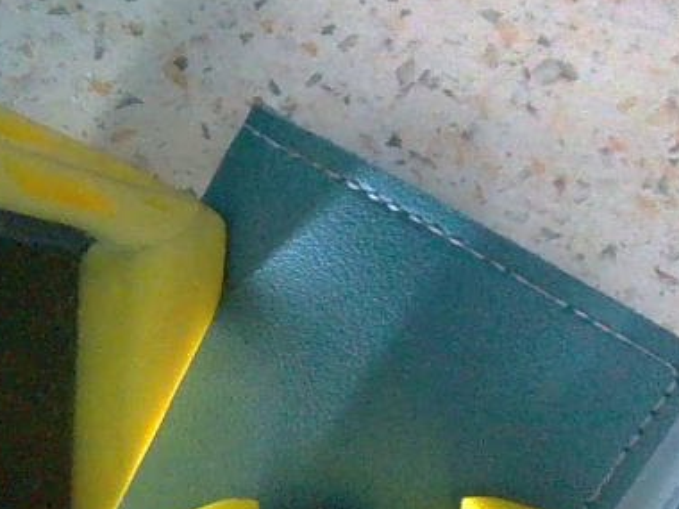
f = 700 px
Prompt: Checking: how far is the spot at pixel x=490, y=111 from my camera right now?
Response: ~10.0 cm

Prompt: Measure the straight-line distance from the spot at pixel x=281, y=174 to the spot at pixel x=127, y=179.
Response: ~2.0 cm

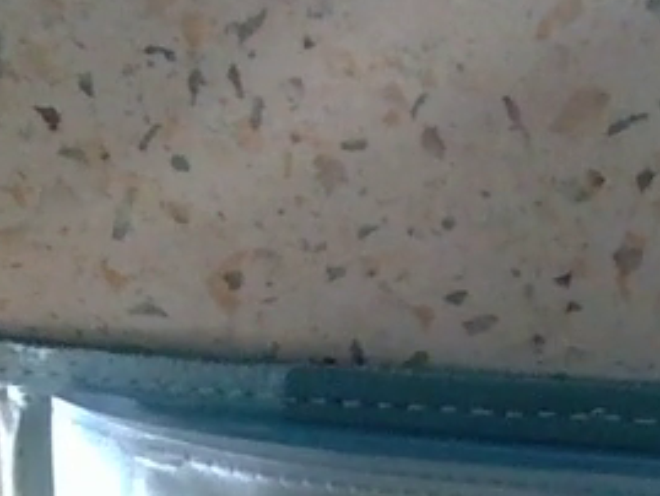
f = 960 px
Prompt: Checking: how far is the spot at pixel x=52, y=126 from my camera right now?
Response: ~9.7 cm

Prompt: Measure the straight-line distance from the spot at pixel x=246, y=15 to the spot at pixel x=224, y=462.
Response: ~4.2 cm

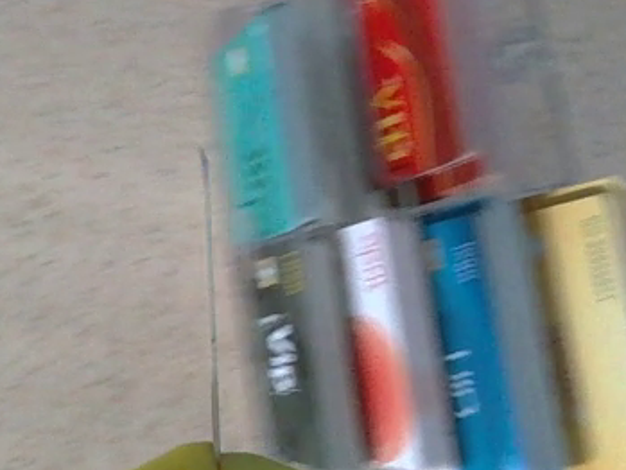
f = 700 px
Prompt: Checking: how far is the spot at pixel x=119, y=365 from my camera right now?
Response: ~29.1 cm

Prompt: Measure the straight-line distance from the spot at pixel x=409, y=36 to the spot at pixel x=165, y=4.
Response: ~12.8 cm

